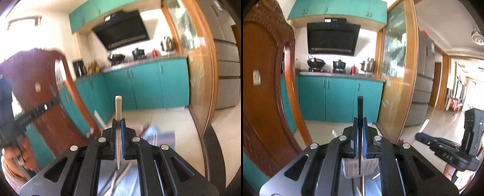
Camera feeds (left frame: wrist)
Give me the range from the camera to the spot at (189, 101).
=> 107.7 cm
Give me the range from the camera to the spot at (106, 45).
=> 157.6 cm
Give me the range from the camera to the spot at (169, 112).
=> 121.5 cm
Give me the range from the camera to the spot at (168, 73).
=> 105.9 cm
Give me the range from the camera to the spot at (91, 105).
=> 114.2 cm
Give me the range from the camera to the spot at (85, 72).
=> 130.7 cm
